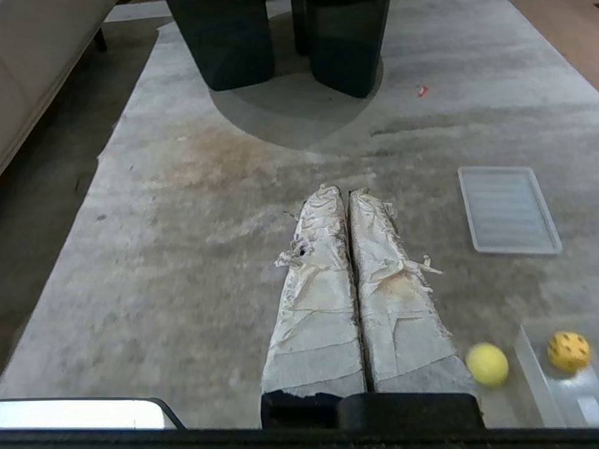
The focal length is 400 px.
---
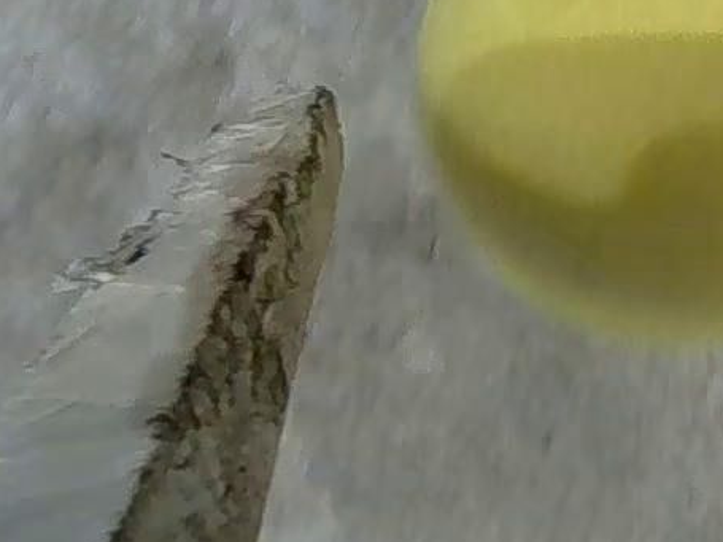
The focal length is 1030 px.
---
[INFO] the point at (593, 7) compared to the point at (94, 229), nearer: the point at (593, 7)
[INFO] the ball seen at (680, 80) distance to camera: 0.11m
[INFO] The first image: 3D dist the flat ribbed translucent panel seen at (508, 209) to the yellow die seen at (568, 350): 0.37m
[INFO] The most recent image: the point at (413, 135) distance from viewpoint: 0.18m
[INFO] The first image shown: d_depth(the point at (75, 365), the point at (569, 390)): 0.13m
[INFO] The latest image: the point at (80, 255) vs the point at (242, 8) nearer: the point at (242, 8)
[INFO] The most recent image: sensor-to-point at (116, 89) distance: 0.20m
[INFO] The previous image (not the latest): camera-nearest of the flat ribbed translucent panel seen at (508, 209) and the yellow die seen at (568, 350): the yellow die
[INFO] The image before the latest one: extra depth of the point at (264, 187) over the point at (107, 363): 0.28m
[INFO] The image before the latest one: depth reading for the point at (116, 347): 0.81m
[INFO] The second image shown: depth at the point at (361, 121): 0.18m
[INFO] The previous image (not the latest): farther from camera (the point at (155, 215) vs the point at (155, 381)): the point at (155, 215)
